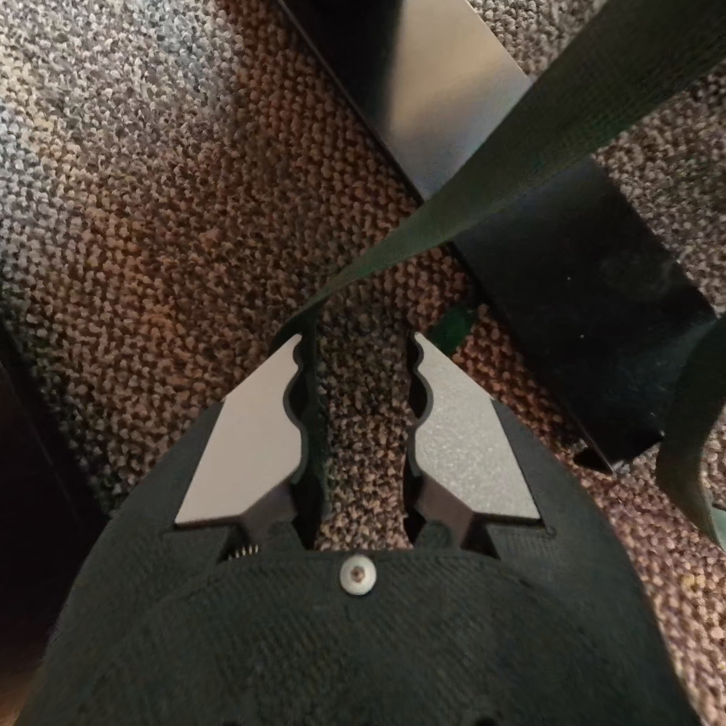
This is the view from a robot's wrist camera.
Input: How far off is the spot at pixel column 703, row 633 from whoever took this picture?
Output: 5.4 in
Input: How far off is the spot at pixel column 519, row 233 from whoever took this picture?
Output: 5.2 in
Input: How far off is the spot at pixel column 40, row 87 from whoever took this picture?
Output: 6.8 in
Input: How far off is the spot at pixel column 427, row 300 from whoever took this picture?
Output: 6.2 in
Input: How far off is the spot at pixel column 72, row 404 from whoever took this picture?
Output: 6.0 in
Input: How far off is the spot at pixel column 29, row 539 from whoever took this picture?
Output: 4.7 in
